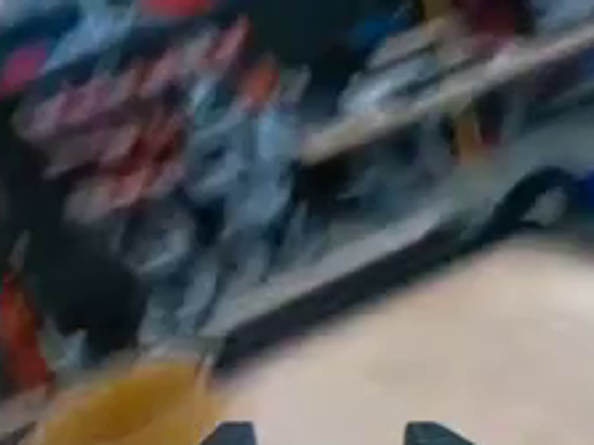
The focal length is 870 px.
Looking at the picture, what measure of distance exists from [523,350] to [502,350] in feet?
0.053

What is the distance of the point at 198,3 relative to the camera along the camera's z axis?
7.683 ft

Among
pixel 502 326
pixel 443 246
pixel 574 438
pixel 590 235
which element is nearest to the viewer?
pixel 574 438

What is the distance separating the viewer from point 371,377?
61.9cm

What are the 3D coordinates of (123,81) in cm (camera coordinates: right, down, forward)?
(-46.6, -37.2, 232.3)

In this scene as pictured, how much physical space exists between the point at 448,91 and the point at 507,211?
1666mm

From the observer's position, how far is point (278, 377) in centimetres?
68.3

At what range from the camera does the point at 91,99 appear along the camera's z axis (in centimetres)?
232.9

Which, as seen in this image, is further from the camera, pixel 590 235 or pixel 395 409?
pixel 590 235

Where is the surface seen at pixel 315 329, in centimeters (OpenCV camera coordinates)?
(1.5, 9.4, 75.1)

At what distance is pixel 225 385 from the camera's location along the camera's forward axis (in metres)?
0.714

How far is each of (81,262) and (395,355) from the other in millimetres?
254

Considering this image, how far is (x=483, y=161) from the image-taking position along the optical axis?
4.430m

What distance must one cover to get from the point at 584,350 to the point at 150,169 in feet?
6.381

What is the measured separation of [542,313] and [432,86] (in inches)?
76.76

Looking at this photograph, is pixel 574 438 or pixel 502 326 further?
pixel 502 326

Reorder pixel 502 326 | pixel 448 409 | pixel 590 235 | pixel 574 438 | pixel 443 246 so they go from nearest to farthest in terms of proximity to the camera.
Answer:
pixel 574 438
pixel 448 409
pixel 502 326
pixel 590 235
pixel 443 246

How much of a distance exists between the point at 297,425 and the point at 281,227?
6.041 ft

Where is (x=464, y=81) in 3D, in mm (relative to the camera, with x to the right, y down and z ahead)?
(454, -380, 2445)

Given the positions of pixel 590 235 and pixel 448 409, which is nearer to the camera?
pixel 448 409

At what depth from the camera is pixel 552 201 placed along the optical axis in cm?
78.6

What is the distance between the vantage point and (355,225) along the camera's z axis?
391.5cm

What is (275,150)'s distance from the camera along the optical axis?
7.733 ft
